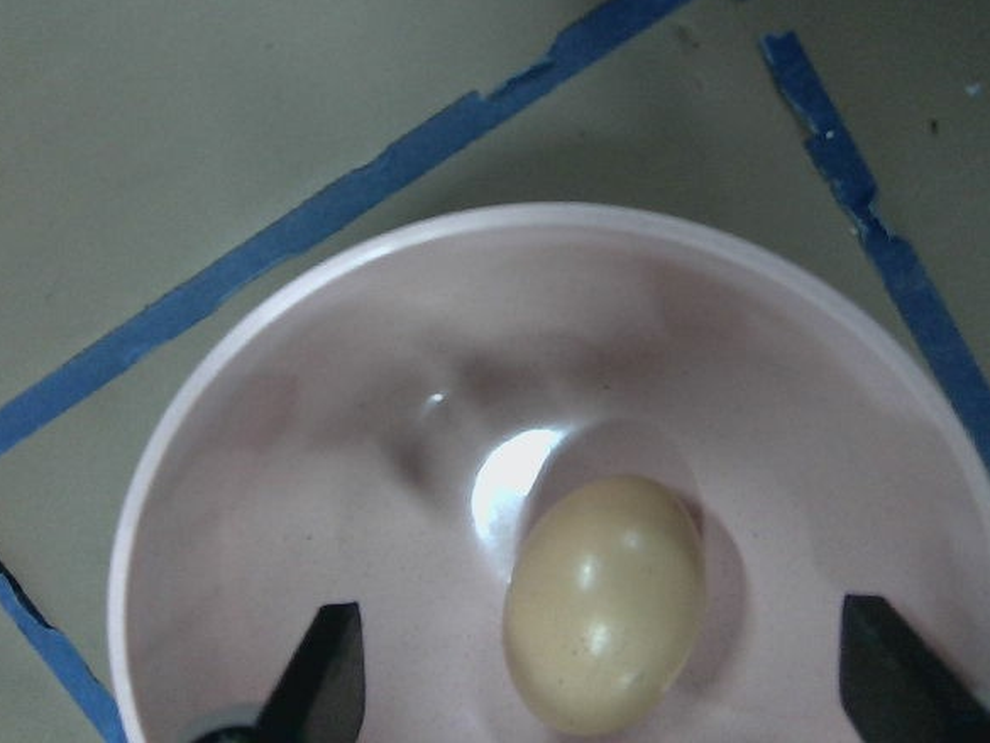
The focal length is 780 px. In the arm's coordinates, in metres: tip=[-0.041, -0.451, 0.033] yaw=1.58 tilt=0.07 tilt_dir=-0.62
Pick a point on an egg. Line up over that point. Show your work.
Egg: at (603, 598)
Going straight down, the gripper lands at: (594, 620)
Offset right in the picture ≈ 0.001 m
Offset up in the picture ≈ 0.006 m
Picture right, in the arm's axes = (cos(yaw), sin(yaw)) = (cos(1.58), sin(1.58)) = (-0.009, 1.000)
Picture up, in the arm's axes = (-sin(yaw), cos(yaw)) = (-1.000, -0.009)
Move = offset right · picture right + offset up · picture up = 0.001 · (-0.009, 1.000) + 0.006 · (-1.000, -0.009) = (-0.006, 0.001) m
Target = tip + move = (-0.041, -0.451) + (-0.006, 0.001) = (-0.047, -0.450) m
Length of the move = √((-0.006)² + 0.001²) = 0.006 m
Lined up before the move (within 0.02 m)? 0.006 < 0.02, so yes
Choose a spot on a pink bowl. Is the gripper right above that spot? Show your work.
Pink bowl: at (327, 437)
Going straight down, the gripper lands at: (594, 620)
Offset right in the picture ≈ -0.058 m
Offset up in the picture ≈ 0.035 m
Picture right, in the arm's axes = (cos(yaw), sin(yaw)) = (cos(1.58), sin(1.58)) = (-0.009, 1.000)
Picture up, in the arm's axes = (-sin(yaw), cos(yaw)) = (-1.000, -0.009)
Move = offset right · picture right + offset up · picture up = -0.058 · (-0.009, 1.000) + 0.035 · (-1.000, -0.009) = (-0.034, -0.058) m
Target = tip + move = (-0.041, -0.451) + (-0.034, -0.058) = (-0.075, -0.509) m
Length of the move = √((-0.034)² + (-0.058)²) = 0.067 m
Lined up (within 0.02 m)? 0.067 ≥ 0.02, so no
